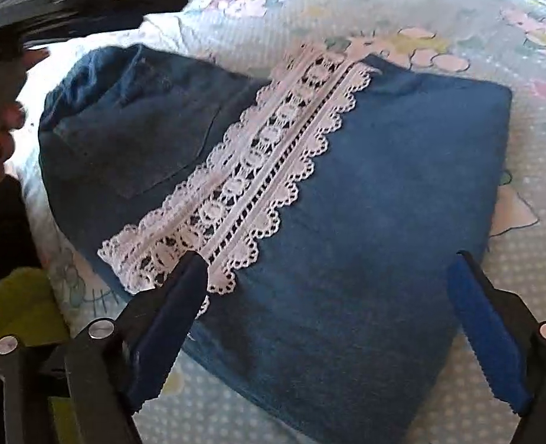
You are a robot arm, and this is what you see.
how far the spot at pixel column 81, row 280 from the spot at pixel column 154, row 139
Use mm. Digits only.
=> 114
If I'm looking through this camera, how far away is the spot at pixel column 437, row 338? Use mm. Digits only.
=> 141
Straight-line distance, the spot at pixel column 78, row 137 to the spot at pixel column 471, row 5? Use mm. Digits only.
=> 422
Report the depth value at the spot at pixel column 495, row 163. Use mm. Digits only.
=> 172
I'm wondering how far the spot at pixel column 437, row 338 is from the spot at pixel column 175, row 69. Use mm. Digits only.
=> 279
